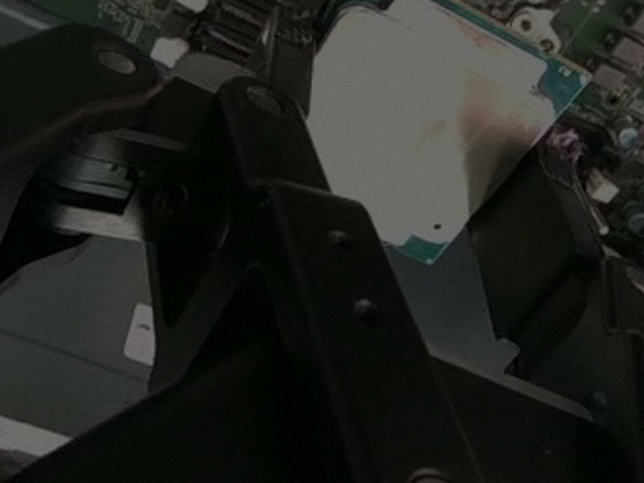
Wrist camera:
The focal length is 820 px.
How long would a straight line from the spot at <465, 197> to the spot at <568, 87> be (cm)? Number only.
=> 2.8
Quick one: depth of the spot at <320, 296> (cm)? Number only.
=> 7.9
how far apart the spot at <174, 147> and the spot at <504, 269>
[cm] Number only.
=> 6.7
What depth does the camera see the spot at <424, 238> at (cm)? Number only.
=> 16.0
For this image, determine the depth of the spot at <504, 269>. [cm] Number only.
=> 14.5
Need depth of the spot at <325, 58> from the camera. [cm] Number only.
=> 13.4
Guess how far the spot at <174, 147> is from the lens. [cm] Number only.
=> 10.5
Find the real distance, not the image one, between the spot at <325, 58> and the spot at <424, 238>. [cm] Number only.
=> 4.4
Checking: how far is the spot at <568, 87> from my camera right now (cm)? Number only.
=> 14.6
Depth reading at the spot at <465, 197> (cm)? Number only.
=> 15.3
